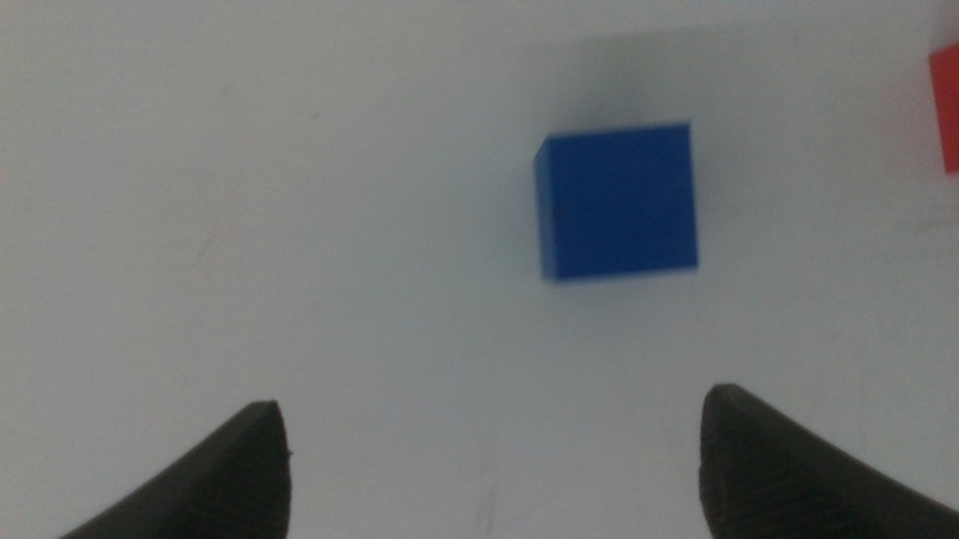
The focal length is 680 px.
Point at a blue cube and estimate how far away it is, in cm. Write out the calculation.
Position in the image: (615, 174)
Edges: (609, 132), (622, 273)
Apparent span = √((622 - 609)² + (273 - 132)²) = 142 px
Physical span ≈ 4.8 cm
Depth = focal length × physical span / apparent span = 680 × 4.8 / 142 = 23.0 cm
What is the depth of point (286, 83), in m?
0.281
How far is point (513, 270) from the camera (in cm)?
28.1
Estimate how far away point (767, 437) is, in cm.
9.5
